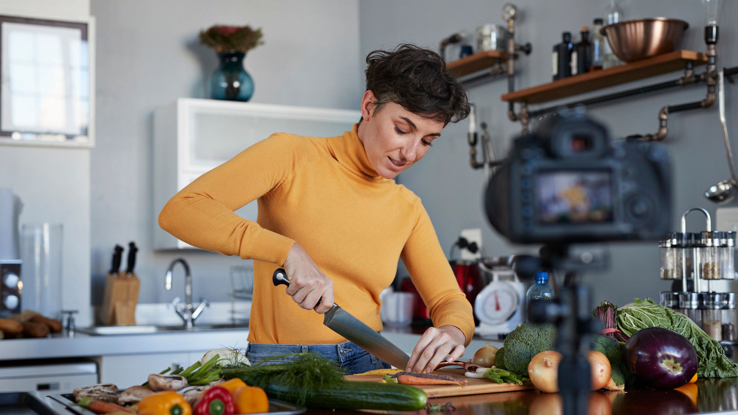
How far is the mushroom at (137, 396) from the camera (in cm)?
104.5
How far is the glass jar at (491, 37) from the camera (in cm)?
295.3
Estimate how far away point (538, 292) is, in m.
1.704
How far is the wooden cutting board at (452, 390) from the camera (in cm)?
120.7
